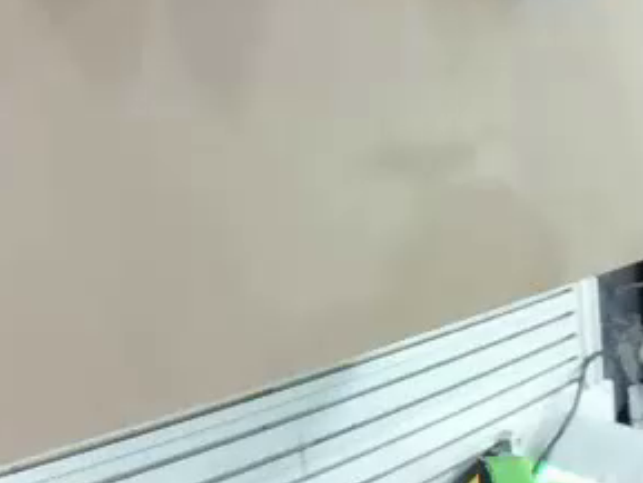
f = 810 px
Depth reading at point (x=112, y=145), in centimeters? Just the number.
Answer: 45.1
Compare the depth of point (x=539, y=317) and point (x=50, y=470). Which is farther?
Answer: point (x=539, y=317)
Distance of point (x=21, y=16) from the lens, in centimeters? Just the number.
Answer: 41.3
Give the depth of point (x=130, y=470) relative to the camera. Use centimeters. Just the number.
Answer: 60.4
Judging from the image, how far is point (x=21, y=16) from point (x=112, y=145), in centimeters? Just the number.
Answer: 9.1
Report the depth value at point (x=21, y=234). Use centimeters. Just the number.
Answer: 41.4
